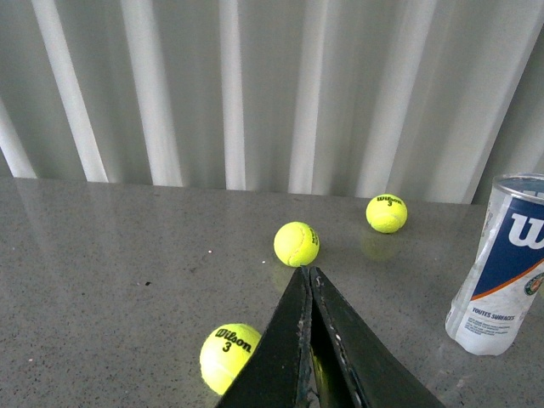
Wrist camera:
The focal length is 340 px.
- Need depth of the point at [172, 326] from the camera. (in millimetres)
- About 413 millimetres
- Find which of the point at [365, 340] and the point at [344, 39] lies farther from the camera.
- The point at [344, 39]
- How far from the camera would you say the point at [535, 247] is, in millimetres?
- About 309 millimetres
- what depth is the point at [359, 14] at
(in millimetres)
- About 545 millimetres
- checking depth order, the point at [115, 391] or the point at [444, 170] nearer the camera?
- The point at [115, 391]
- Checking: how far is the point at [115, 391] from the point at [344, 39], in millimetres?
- About 586 millimetres
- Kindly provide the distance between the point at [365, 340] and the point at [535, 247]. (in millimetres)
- About 327 millimetres
